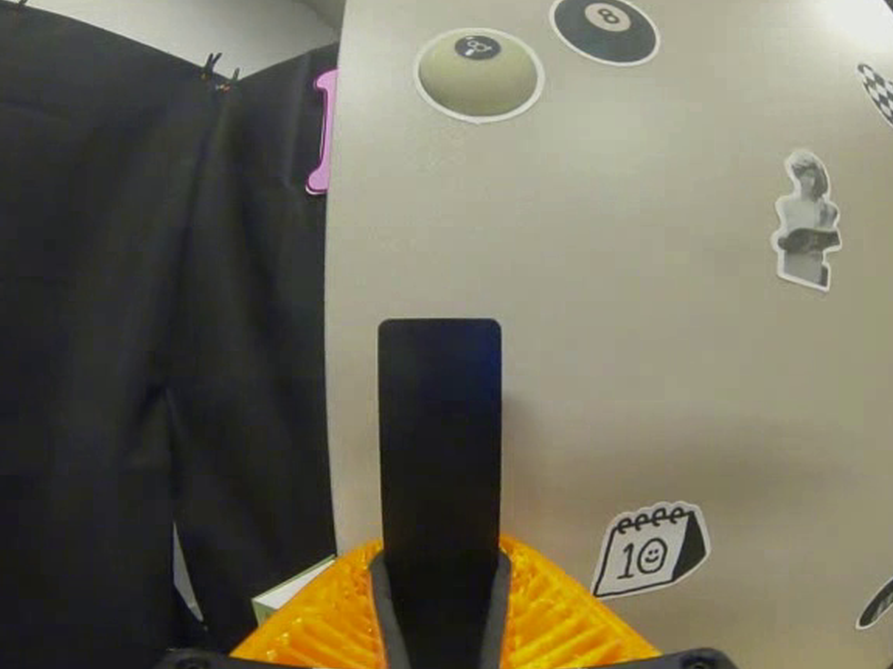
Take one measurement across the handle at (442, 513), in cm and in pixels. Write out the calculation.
Real size ≈ 3.3 cm
Edge pixels: (382, 513), (499, 513)
Size in the image = 499 − 382 = 117 px
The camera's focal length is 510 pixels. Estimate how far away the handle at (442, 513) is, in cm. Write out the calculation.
Distance = focal length × real size ÷ size in the image = 510 × 3.3 ÷ 117 = 14.4 cm
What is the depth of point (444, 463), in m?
0.14
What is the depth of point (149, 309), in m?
0.87
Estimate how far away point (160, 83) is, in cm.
88.1
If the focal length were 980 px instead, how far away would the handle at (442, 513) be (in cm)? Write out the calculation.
Distance = focal length × real size ÷ size in the image = 980 × 3.3 ÷ 117 = 27.6 cm
